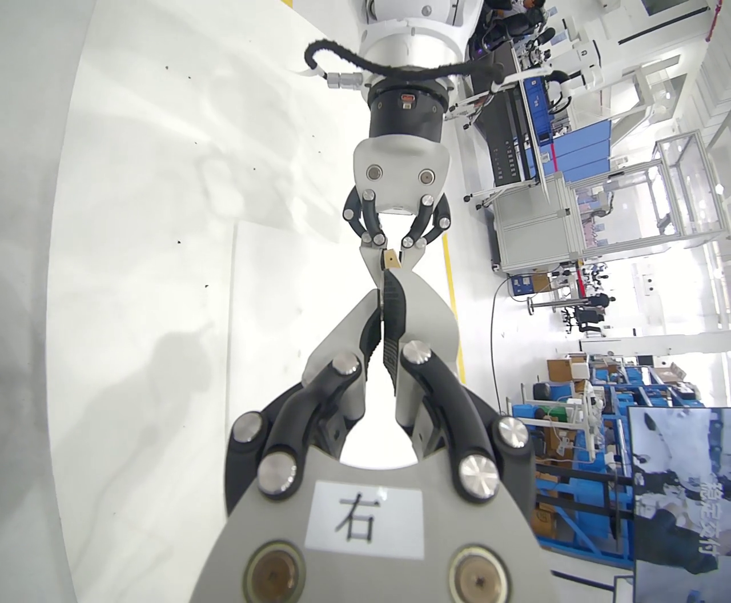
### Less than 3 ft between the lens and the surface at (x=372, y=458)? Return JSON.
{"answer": true}

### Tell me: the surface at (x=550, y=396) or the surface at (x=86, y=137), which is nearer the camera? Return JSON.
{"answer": "surface at (x=86, y=137)"}

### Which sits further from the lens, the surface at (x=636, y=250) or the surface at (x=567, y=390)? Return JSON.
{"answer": "surface at (x=567, y=390)"}

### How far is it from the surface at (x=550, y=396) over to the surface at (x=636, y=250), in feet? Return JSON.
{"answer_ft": 7.5}

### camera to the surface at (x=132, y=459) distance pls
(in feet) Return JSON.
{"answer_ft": 0.6}

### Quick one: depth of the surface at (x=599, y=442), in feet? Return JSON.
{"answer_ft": 8.0}

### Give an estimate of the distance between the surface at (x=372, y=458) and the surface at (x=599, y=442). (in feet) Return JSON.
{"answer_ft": 10.8}

